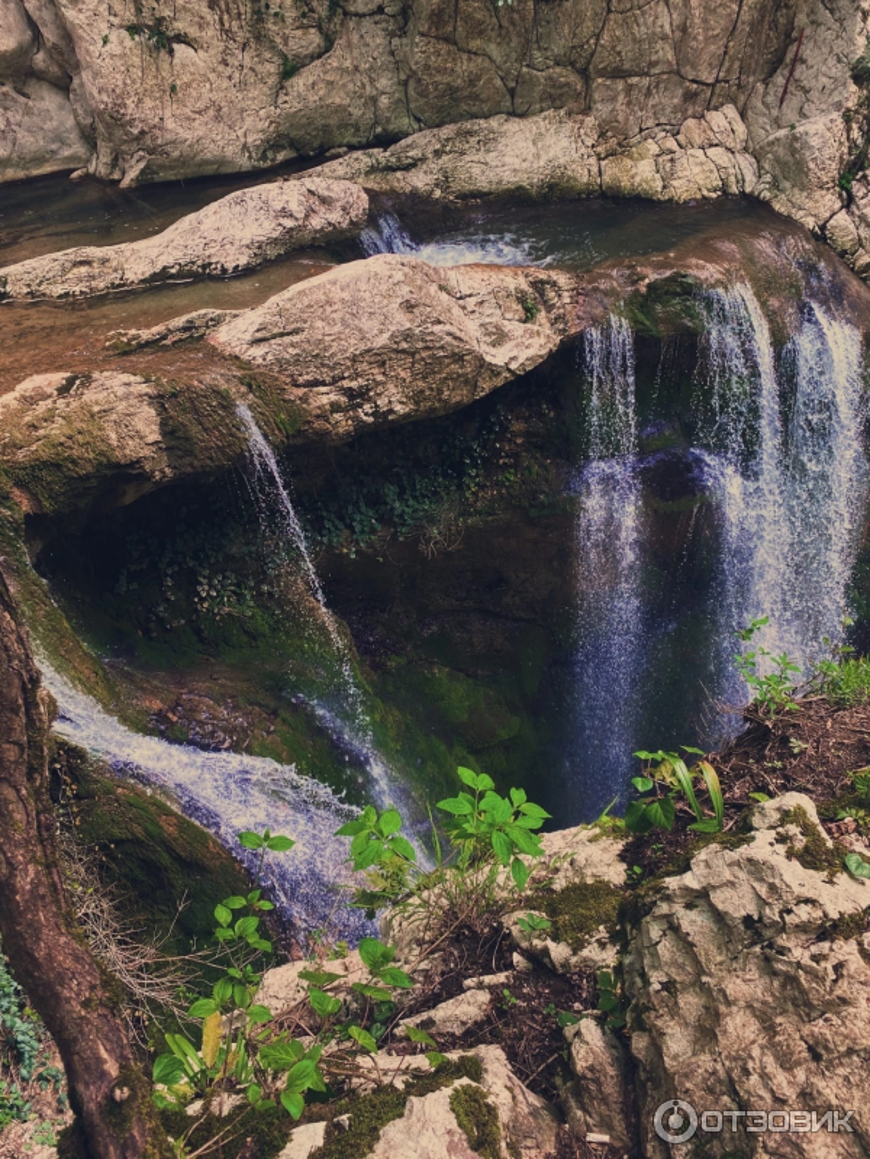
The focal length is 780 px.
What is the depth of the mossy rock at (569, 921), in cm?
307.8
